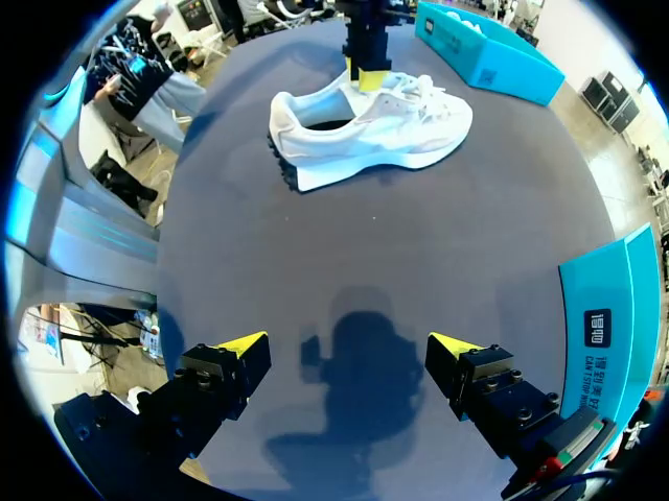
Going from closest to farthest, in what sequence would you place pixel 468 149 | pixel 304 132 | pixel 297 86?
1. pixel 304 132
2. pixel 468 149
3. pixel 297 86

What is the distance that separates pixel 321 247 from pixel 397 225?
94 millimetres

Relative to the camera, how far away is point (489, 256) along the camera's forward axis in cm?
24.1

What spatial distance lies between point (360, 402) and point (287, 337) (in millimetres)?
113

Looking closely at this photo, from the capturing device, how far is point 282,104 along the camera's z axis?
0.567ft

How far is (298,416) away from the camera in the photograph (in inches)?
8.30

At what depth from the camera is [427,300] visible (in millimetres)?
235

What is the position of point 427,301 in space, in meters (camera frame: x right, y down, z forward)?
(0.088, 0.050, 0.235)

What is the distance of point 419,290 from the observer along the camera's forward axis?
238mm

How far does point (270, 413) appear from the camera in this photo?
0.212 metres

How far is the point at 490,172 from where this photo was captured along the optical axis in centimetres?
26.8

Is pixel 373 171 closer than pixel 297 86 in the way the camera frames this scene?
Yes

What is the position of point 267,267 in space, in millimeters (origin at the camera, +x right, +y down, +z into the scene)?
(-100, 14, 256)

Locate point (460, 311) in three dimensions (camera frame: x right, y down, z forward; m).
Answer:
(0.130, 0.064, 0.229)

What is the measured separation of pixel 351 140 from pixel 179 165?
14.49 inches

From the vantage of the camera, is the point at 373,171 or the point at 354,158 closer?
the point at 354,158

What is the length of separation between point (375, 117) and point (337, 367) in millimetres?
271

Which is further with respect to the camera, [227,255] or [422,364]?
[227,255]

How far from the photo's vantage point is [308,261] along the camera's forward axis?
254 mm

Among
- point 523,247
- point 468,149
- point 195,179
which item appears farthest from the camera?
point 195,179

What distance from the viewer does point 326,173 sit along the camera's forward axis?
0.844 feet

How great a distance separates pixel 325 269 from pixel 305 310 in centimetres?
5.2

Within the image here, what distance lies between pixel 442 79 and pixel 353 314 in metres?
0.495
